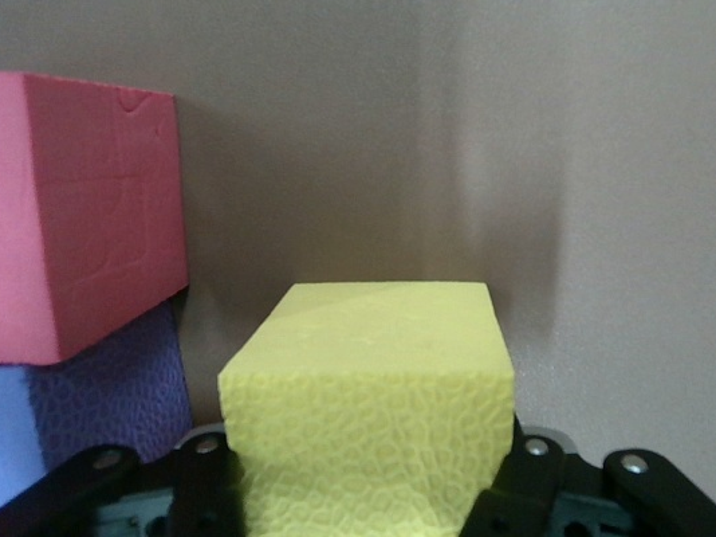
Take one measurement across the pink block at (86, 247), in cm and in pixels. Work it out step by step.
Actual size ≈ 5.9 cm
Endpoints: (86, 82), (86, 347)
Size in pixels = 347 - 82 = 265 px
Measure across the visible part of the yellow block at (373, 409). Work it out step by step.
Actual size ≈ 5.9 cm
Endpoints: (223, 409), (512, 409)
Size in pixels = 512 - 223 = 289 px
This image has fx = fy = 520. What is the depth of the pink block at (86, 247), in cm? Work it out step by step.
Distance = focal length · actual size / size in pixels = 520 · 5.9 / 265 = 11.6 cm
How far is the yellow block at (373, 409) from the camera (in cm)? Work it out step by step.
Distance = focal length · actual size / size in pixels = 520 · 5.9 / 289 = 10.6 cm
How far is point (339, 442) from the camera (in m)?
0.106
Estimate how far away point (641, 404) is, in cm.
16.7
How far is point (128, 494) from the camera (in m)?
0.104
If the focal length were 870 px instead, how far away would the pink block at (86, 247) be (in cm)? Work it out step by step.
Distance = focal length · actual size / size in pixels = 870 · 5.9 / 265 = 19.4 cm
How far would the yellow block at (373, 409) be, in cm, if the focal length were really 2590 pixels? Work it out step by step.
Distance = focal length · actual size / size in pixels = 2590 · 5.9 / 289 = 52.9 cm
